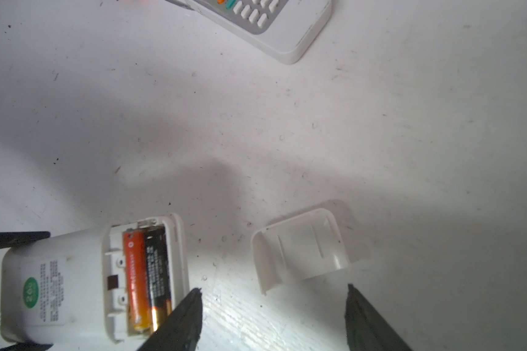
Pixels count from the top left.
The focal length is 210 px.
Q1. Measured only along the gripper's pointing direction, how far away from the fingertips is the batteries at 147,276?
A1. 0.6 centimeters.

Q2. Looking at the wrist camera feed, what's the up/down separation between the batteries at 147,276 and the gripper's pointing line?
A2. Up: 0.7 centimeters.

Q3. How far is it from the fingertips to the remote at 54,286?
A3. 11.3 centimeters.

